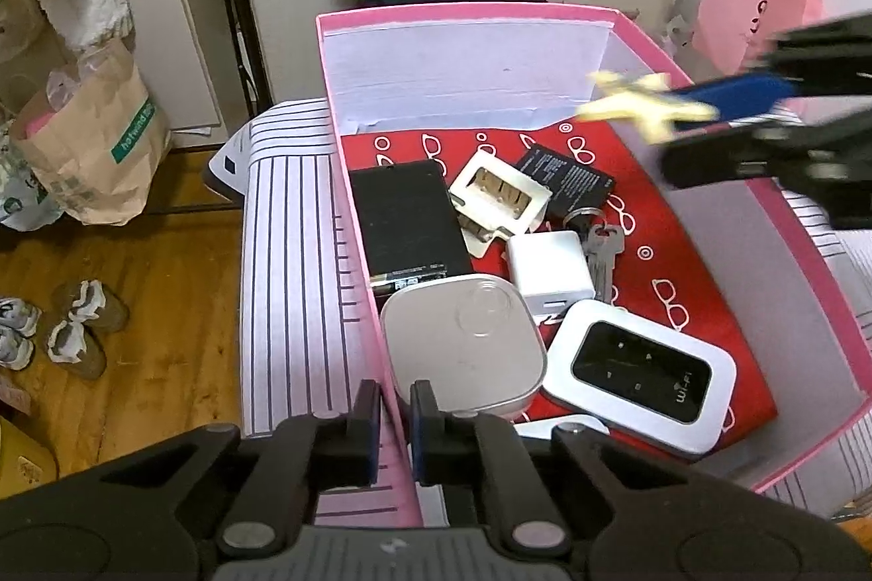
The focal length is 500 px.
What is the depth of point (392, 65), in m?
0.298
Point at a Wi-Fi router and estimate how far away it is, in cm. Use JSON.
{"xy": [639, 375], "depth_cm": 21.7}
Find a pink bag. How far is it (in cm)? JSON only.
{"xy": [762, 14], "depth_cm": 66.5}
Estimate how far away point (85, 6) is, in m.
0.805
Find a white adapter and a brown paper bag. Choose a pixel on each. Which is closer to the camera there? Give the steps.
White adapter: pixel (500, 196), depth ≈ 28.6 cm
Brown paper bag: pixel (87, 147), depth ≈ 83.7 cm
Compare the depths: 28.6 < 83.7
Answer: white adapter
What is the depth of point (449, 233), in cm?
27.0
